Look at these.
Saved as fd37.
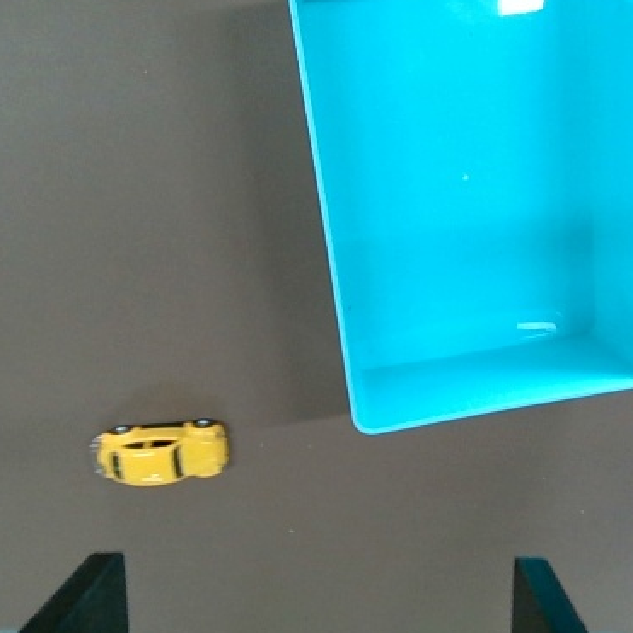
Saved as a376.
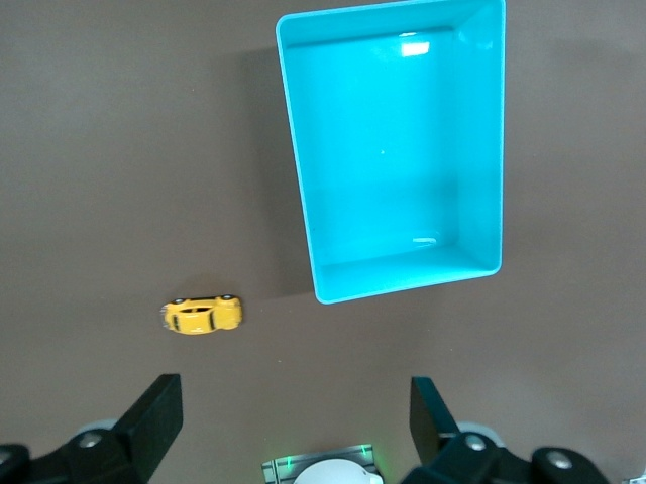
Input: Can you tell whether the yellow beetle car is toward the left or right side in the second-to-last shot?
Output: Left.
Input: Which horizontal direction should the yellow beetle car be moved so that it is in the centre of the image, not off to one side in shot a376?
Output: Right.
